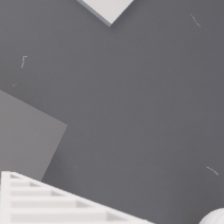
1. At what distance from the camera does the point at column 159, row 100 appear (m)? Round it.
It's roughly 0.31m from the lens.
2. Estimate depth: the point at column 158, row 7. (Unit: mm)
I'd say 340mm.
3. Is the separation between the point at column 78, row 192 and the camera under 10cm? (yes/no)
no
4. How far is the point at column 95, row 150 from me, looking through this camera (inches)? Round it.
That's 11in.
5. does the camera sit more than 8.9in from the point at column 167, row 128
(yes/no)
yes
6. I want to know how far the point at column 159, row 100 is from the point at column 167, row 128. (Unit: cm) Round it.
Somewhere around 2cm.
